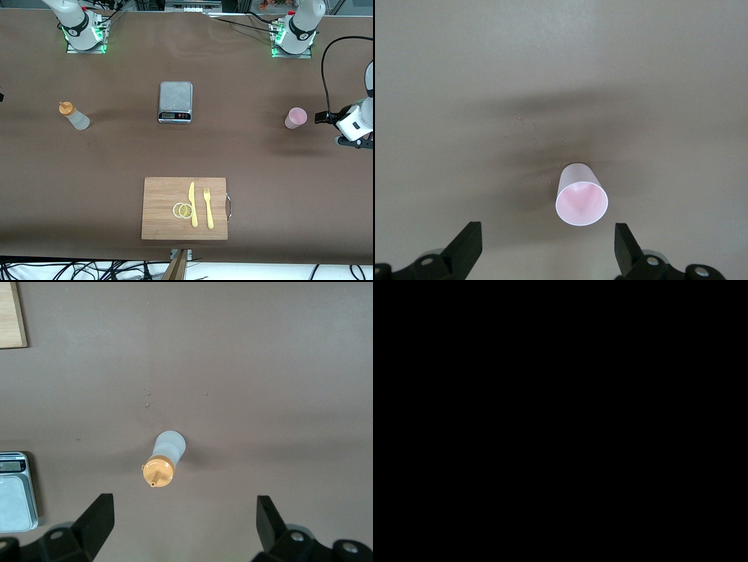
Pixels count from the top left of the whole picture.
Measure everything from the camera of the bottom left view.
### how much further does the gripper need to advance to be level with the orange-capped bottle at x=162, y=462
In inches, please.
9.5 in

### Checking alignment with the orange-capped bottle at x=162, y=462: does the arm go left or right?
left

